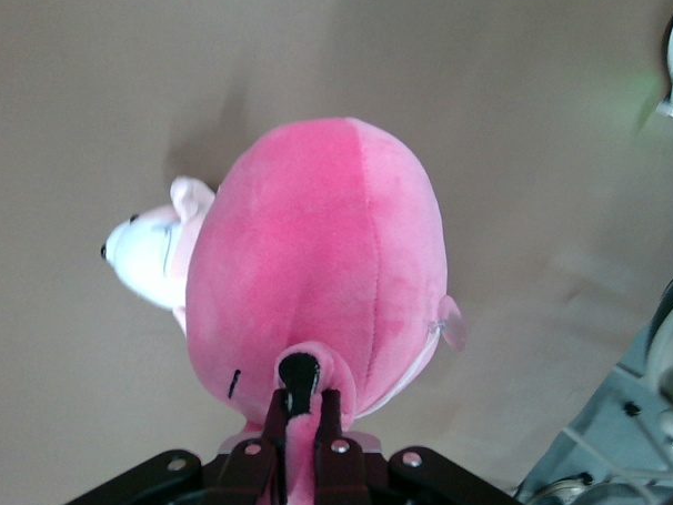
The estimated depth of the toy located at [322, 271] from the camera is 17.2 cm.
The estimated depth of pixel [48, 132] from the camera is 49.0 cm.
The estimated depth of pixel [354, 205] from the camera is 18.0 cm.
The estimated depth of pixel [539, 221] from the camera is 61.8 cm.
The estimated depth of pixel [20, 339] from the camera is 59.7 cm.
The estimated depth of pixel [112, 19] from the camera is 45.3 cm.
